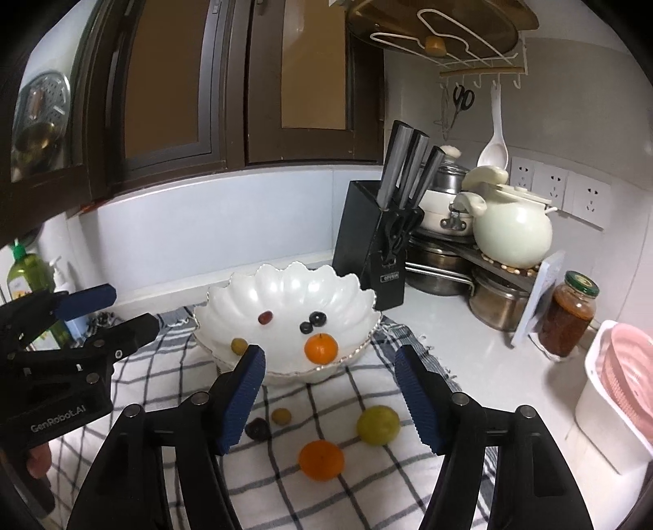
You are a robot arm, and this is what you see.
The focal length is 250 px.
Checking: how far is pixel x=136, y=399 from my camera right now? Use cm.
25.4 centimetres.
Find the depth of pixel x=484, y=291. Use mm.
413 millimetres.
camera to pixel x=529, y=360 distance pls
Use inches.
12.7 inches.
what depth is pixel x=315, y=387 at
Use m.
0.312 metres.
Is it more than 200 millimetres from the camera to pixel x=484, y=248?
Yes.
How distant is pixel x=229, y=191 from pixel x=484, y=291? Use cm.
52.1 centimetres.
